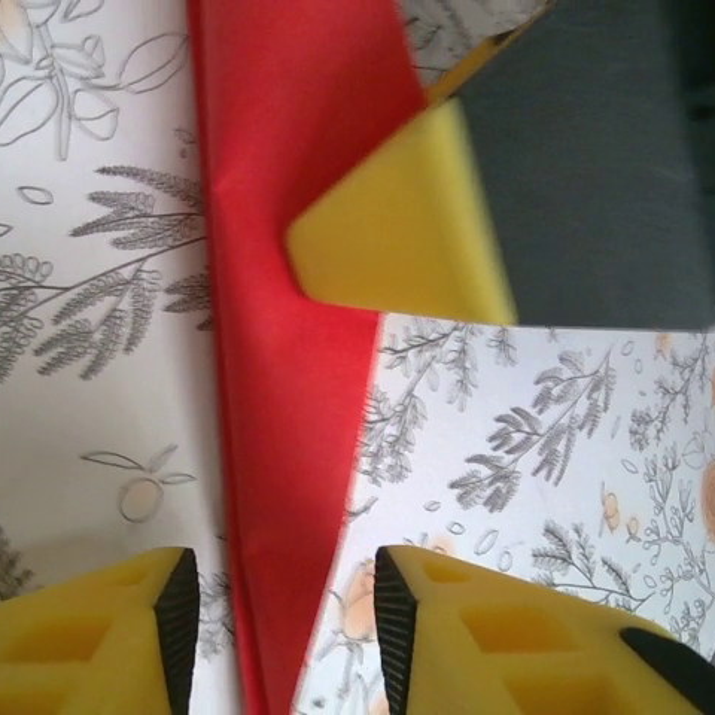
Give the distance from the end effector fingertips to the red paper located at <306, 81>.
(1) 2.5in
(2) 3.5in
2
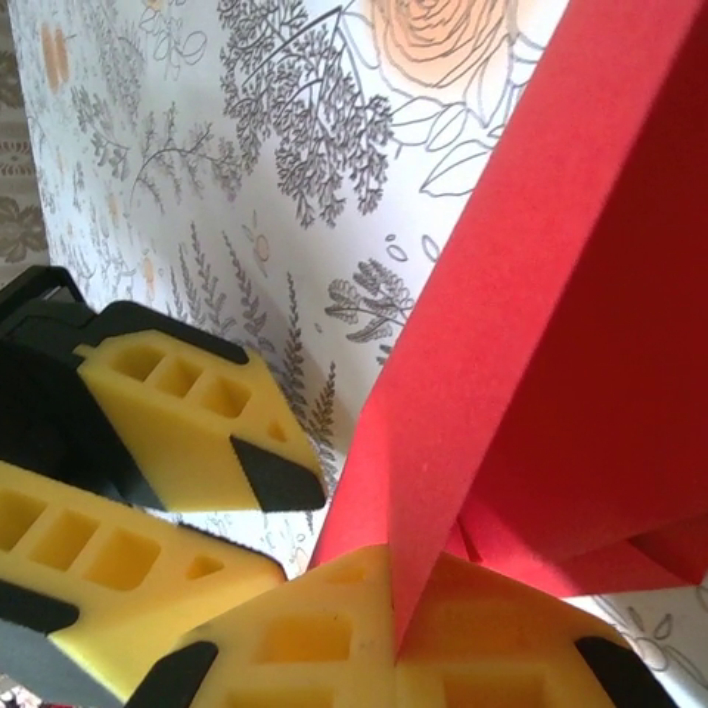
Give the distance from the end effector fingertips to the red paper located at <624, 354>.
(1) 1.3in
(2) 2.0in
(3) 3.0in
2
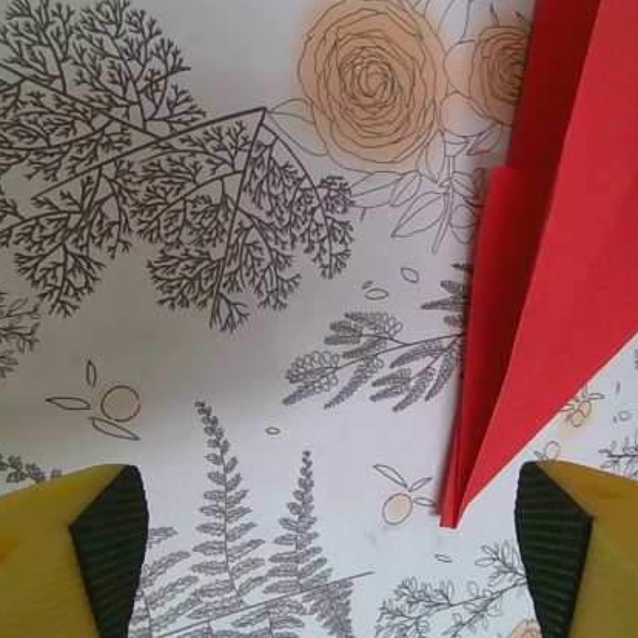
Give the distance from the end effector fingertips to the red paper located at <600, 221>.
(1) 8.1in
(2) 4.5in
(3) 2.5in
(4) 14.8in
2
